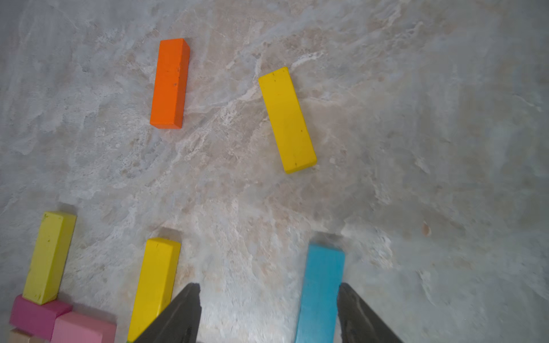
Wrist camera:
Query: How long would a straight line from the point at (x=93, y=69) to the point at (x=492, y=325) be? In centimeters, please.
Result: 47.7 cm
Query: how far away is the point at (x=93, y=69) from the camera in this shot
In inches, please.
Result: 9.8 in
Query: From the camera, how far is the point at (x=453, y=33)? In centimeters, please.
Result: 17.7 cm
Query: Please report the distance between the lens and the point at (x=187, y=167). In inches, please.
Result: 8.2 in
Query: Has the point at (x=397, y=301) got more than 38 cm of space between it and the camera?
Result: nope
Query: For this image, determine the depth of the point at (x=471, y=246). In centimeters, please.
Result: 15.8 cm
